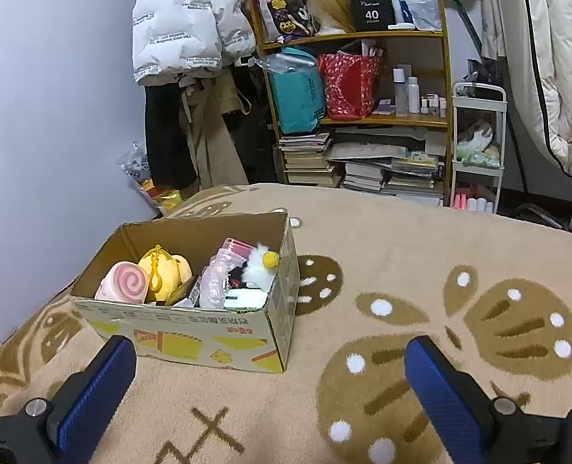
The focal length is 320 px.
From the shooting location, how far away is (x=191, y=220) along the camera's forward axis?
386 millimetres

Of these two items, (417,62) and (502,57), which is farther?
(417,62)

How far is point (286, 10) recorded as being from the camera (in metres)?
0.96

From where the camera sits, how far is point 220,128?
122.0 centimetres

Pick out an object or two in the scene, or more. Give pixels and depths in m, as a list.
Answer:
- pink-faced yellow plush (159,272): 0.381 m
- shelf (393,121): 1.057 m
- cardboard box (188,333): 0.291 m
- white trolley (476,146): 0.951 m
- yellow ball (271,259): 0.301 m

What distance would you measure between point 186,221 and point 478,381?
0.38 m

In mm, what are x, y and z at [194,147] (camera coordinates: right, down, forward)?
(-367, -345, 1238)

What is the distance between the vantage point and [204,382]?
316 millimetres

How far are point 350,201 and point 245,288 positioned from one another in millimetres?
343

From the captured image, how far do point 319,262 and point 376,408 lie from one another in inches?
9.00

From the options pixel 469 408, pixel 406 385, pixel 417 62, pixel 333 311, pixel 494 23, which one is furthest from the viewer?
pixel 417 62

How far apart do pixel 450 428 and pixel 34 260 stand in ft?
4.50

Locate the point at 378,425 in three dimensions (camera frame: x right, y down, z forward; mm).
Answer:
(88, 177, 248)

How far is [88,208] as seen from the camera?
3.827ft

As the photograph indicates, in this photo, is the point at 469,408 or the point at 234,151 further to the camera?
the point at 234,151

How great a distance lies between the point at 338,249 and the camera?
47.5 cm

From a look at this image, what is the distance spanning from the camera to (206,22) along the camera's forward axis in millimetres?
847

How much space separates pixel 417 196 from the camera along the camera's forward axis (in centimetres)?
117.7
